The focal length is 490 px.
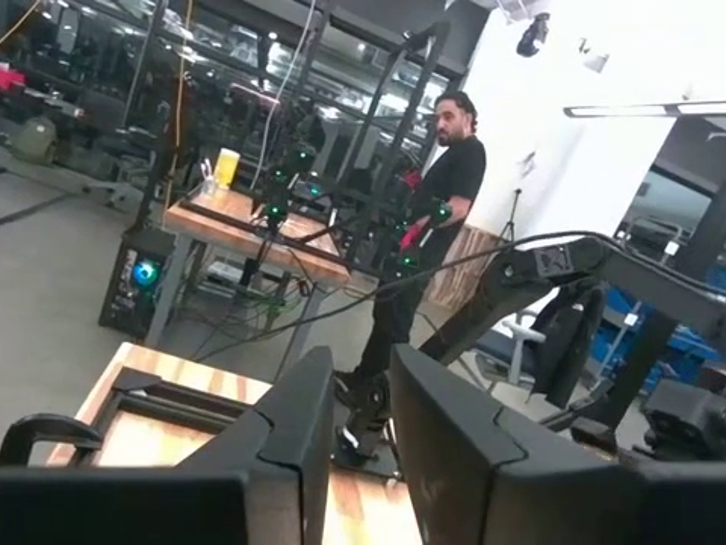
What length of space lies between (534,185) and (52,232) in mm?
4218

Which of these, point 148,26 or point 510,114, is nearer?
point 148,26

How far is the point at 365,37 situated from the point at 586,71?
203.6 centimetres

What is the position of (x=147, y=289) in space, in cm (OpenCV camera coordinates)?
(-107.2, 8.7, 234.8)

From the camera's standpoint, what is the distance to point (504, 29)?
15.149 ft

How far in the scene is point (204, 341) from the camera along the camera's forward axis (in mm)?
2456

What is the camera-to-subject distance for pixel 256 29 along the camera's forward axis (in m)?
4.229

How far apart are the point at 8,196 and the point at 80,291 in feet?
5.263

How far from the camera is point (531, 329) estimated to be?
9.671 ft

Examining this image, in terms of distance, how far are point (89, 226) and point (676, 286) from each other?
404.7 centimetres

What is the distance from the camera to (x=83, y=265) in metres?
2.989

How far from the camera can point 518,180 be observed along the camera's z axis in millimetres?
4921

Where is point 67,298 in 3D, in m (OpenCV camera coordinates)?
(-1.617, 0.145, 2.537)

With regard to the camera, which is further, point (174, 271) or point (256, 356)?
point (256, 356)

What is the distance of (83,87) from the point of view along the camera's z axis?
3.785 metres

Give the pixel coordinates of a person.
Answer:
(431, 182)

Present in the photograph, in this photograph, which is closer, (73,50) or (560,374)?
(560,374)

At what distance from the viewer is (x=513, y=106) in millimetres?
4746
